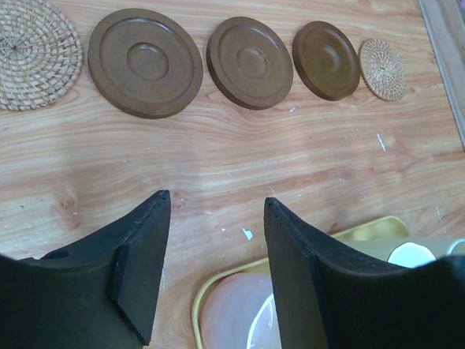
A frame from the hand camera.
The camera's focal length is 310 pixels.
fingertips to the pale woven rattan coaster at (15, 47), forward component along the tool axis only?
5.8 inches
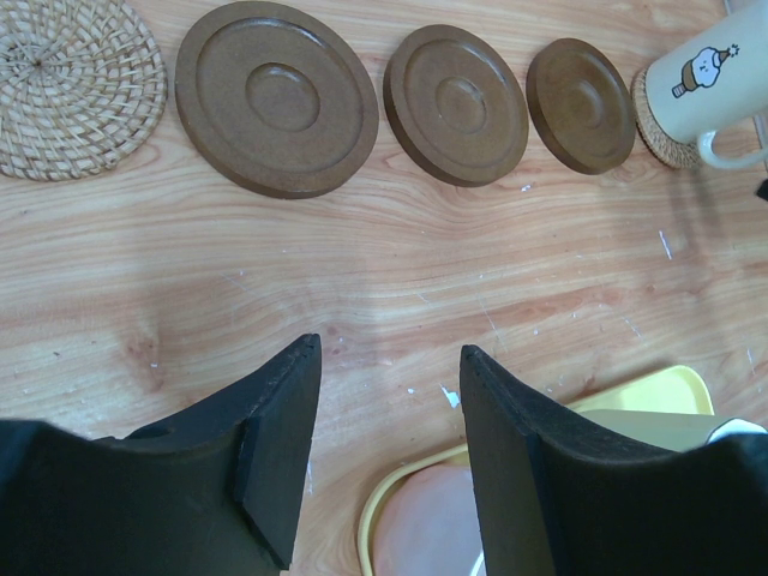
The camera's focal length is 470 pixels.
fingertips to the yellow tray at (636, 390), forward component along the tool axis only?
3.5 inches
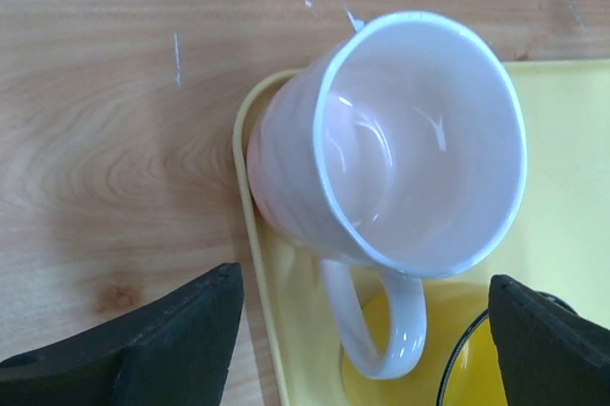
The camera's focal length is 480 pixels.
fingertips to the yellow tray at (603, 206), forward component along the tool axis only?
5.8 inches
